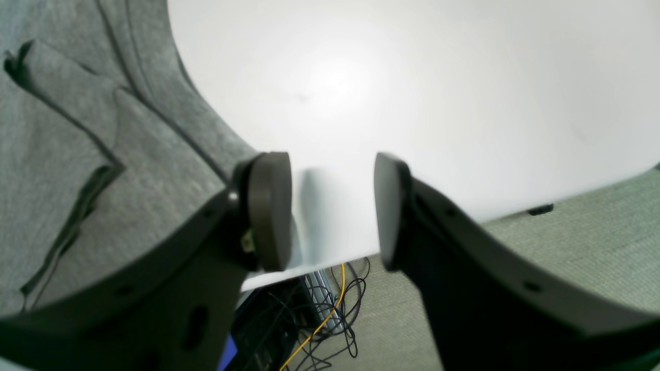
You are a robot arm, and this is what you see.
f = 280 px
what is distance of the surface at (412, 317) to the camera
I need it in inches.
33.0 in

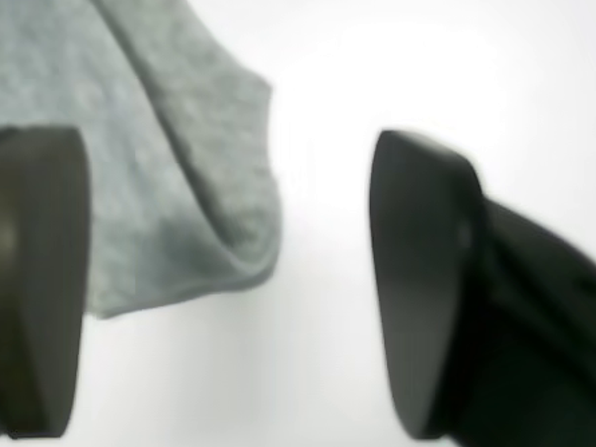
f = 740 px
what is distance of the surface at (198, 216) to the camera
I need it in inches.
7.4 in

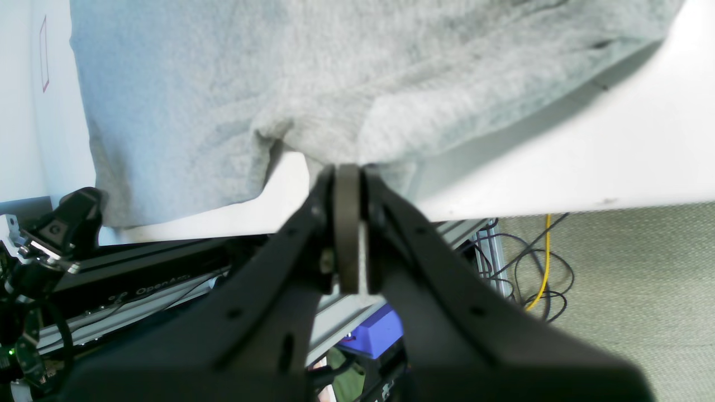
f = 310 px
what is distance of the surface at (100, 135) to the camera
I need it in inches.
17.8 in

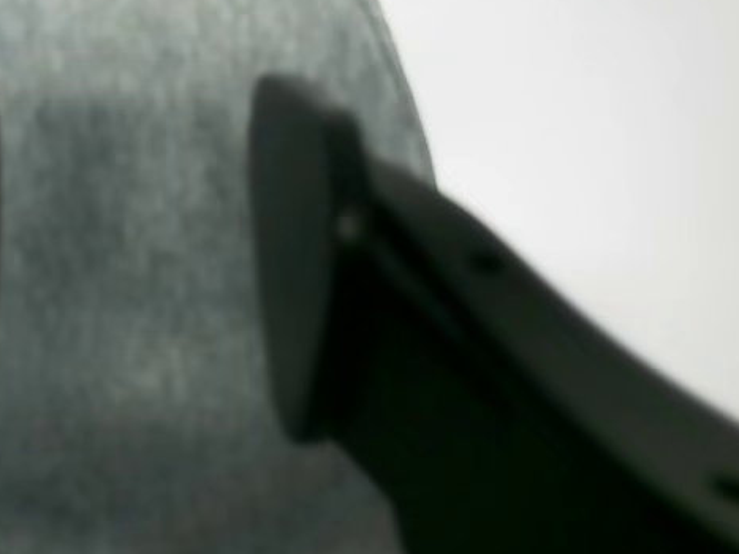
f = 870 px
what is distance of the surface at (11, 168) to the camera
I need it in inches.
7.3 in

